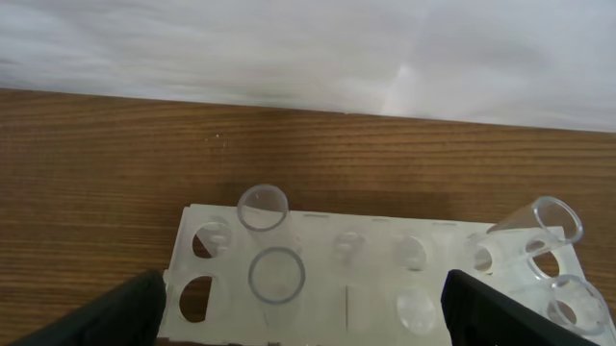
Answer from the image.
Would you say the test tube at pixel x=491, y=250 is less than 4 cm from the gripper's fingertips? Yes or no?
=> no
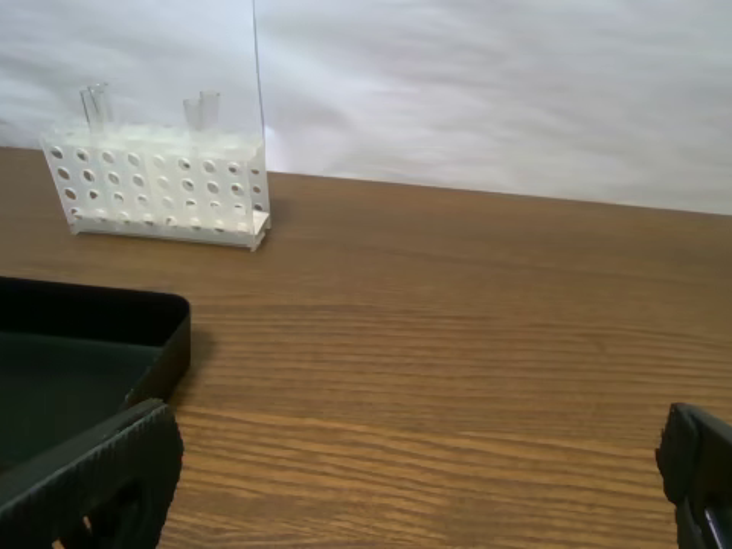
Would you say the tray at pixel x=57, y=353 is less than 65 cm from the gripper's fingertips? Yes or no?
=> yes
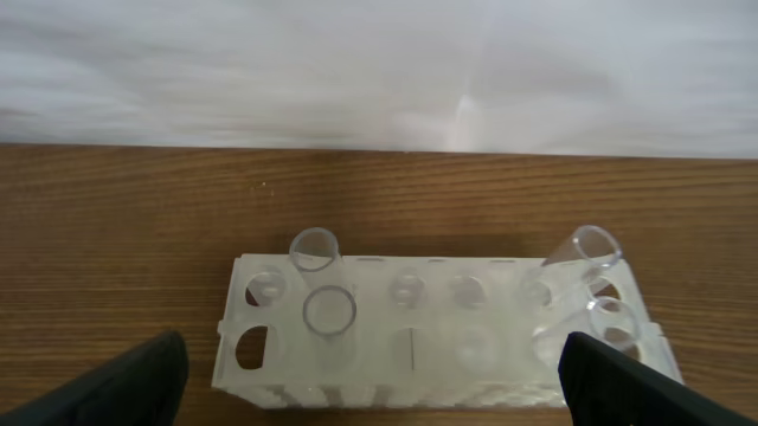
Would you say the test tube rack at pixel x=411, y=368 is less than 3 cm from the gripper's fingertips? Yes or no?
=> no
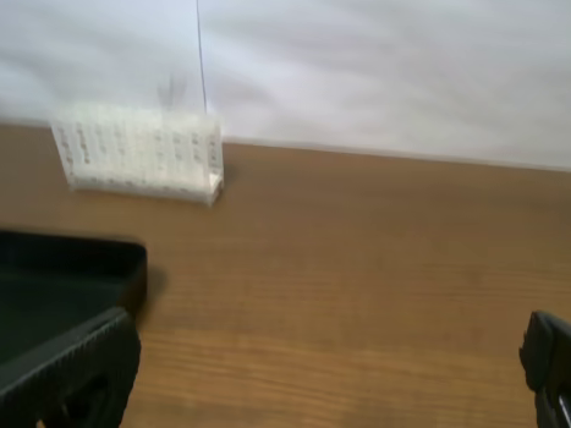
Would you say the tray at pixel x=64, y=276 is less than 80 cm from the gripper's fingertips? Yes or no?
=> yes
